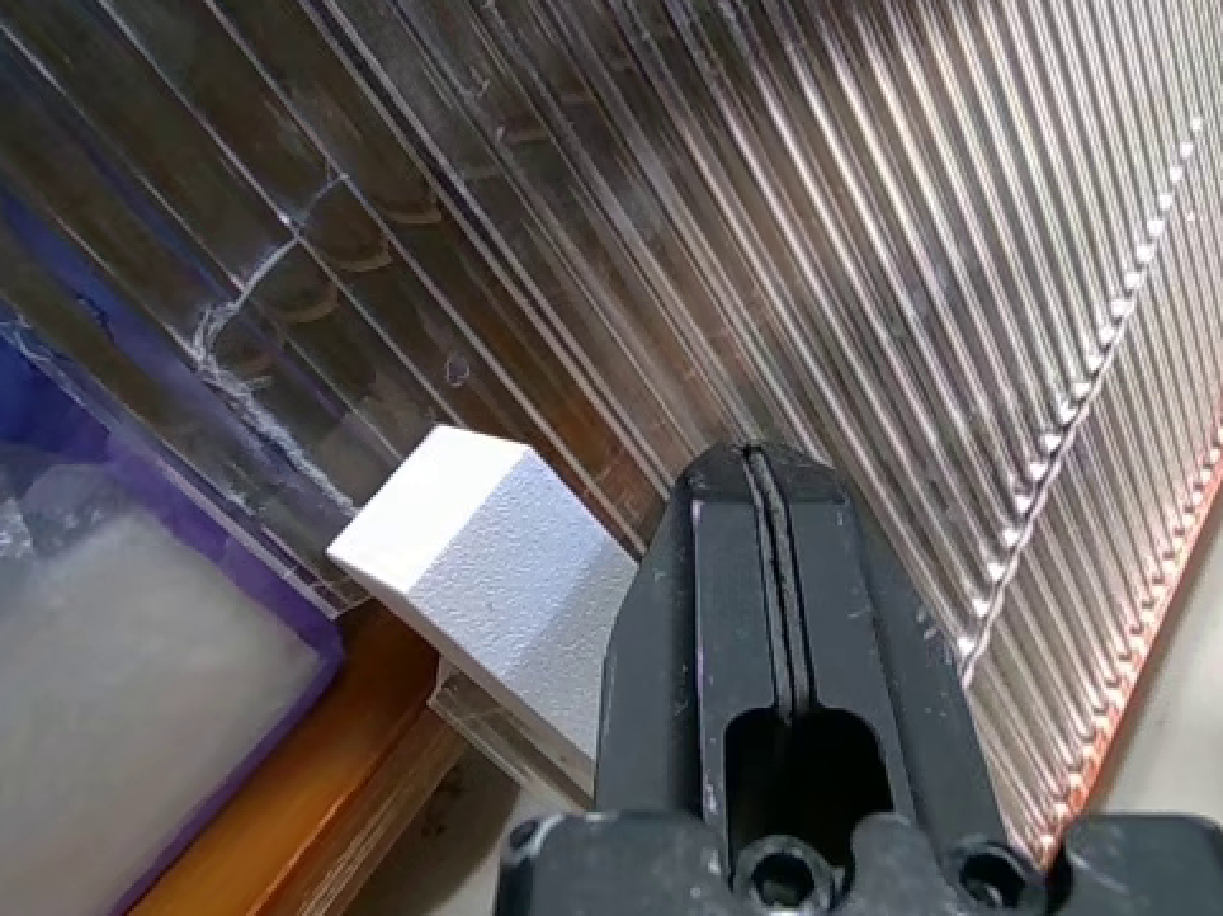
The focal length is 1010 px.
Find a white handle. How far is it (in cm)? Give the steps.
Location: (480, 564)
Edge pixels: (458, 668), (594, 521)
Size in pixels = √((594 − 458)² + (668 − 521)²) = 200 px
Physical size ≈ 1.9 cm
Depth = focal length × physical size / size in pixels = 1010 × 1.9 / 200 = 9.6 cm
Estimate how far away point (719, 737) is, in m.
0.074
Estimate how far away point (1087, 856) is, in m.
0.066
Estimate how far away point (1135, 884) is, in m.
0.065
